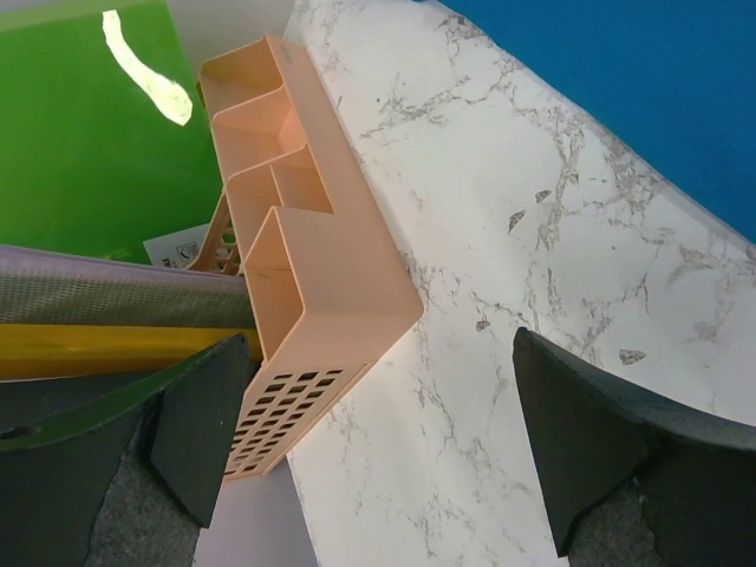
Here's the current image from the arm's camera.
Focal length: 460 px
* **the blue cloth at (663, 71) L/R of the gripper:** Right.
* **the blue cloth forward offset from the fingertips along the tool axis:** 108 millimeters.
